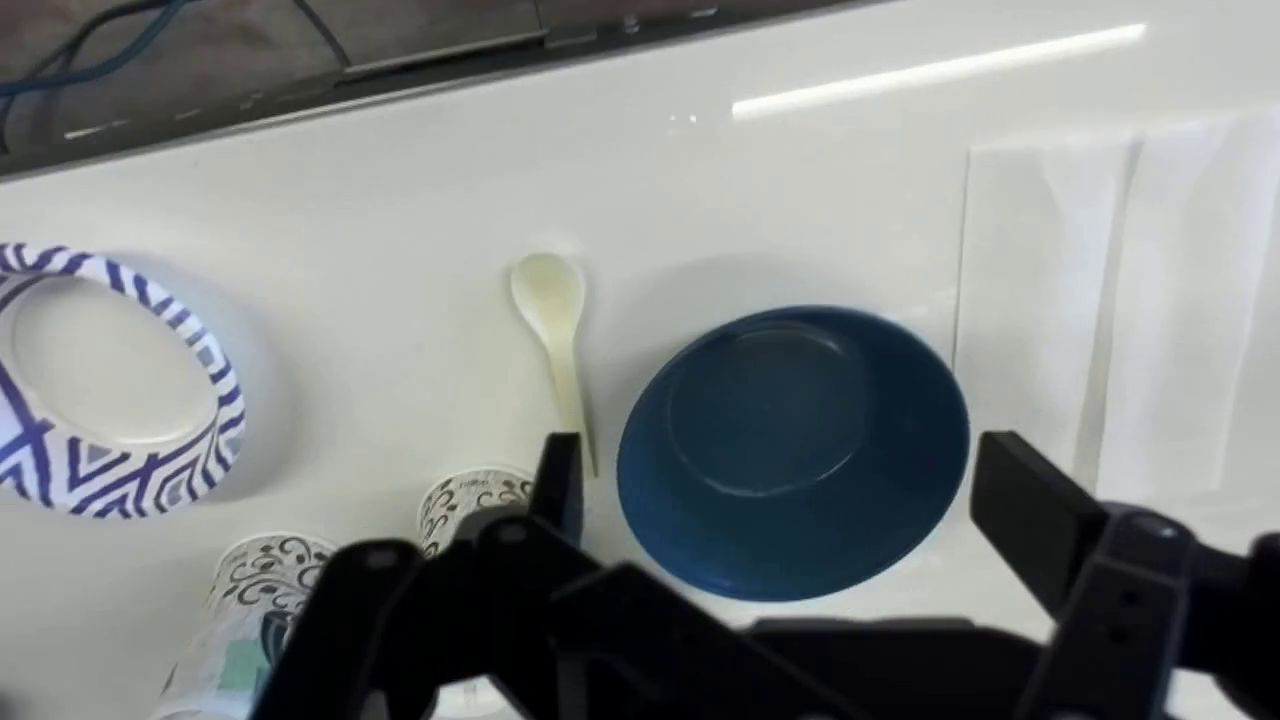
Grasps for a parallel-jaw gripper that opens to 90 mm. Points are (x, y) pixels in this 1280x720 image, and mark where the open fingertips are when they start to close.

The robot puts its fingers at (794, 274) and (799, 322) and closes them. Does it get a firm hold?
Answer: Yes

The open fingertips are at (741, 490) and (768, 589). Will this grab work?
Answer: Yes

